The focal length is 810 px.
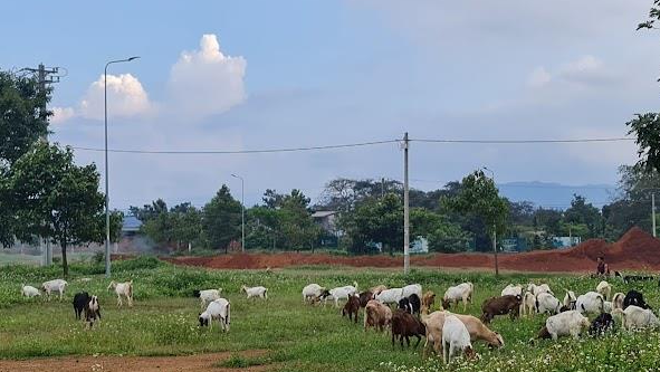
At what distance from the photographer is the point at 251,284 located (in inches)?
1378

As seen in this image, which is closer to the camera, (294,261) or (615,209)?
(294,261)

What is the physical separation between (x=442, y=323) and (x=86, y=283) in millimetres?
23380

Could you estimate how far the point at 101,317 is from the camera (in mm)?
22576

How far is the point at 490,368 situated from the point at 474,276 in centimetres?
2646

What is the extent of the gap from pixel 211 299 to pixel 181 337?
25.5 feet

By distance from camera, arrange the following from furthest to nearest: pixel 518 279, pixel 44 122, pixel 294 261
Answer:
1. pixel 294 261
2. pixel 44 122
3. pixel 518 279

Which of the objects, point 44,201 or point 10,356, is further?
point 44,201

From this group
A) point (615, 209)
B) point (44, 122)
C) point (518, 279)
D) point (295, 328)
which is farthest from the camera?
point (615, 209)

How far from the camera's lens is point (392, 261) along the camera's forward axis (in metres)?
54.9

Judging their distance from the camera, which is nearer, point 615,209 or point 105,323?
point 105,323

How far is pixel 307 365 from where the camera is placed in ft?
48.0

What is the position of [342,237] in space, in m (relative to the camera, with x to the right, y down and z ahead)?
(1.18, 4.89, 76.69)

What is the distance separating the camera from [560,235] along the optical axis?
246 ft

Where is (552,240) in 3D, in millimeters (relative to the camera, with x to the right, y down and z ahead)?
(19955, 4907, 71493)

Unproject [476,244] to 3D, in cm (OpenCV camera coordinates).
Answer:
(1383, 549, 7562)

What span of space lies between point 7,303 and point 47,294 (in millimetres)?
2636

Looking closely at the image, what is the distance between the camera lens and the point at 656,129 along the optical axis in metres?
16.9

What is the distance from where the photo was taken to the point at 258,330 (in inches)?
800

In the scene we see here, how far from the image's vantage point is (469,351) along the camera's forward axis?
13.2 meters

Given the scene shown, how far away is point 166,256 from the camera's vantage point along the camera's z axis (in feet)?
241

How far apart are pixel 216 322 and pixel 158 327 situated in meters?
2.41

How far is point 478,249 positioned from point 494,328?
58489 millimetres
